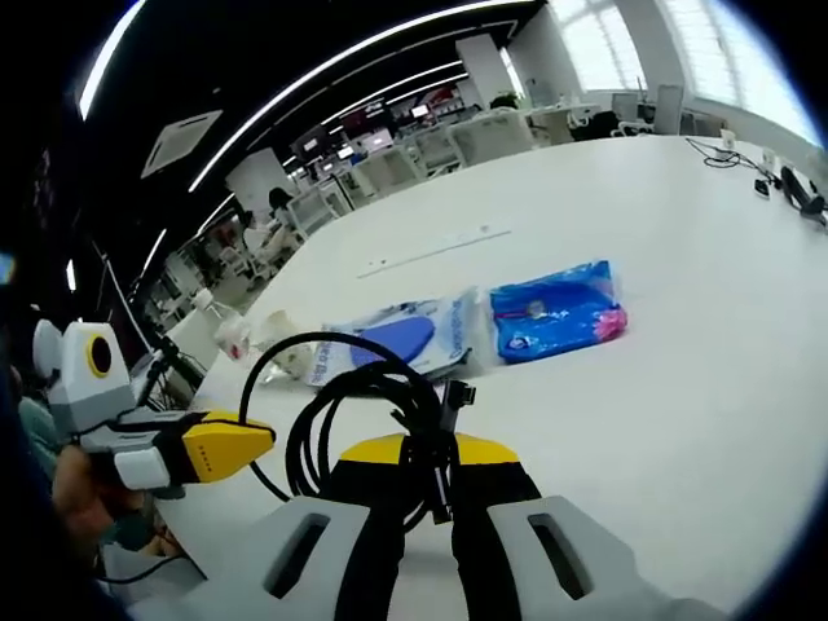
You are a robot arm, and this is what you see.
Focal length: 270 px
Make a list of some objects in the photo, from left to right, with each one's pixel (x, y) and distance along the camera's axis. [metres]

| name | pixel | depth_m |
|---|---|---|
| clear plastic bottle | [232, 334] | 0.324 |
| white office chair | [233, 261] | 3.805 |
| white office chair | [308, 211] | 2.663 |
| computer monitor | [315, 142] | 2.795 |
| computer monitor | [382, 139] | 2.850 |
| white office chair | [387, 171] | 1.788 |
| white blue plastic packet | [434, 337] | 0.295 |
| white office chair | [436, 152] | 2.698 |
| white office chair | [488, 137] | 1.547 |
| white office chair | [547, 127] | 2.147 |
| blue plastic packet | [576, 308] | 0.238 |

